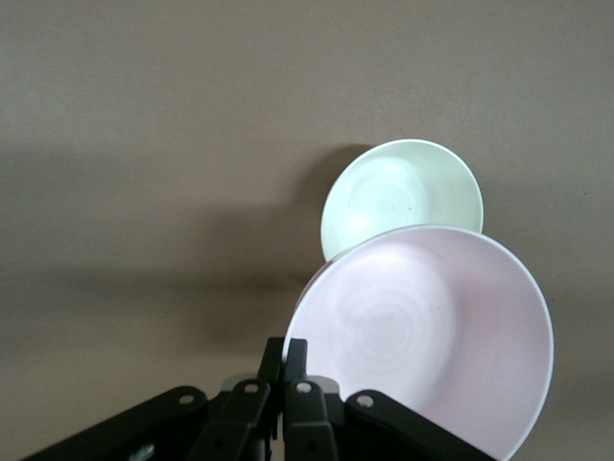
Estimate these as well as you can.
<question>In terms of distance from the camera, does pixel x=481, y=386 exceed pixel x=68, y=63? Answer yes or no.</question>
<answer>No</answer>
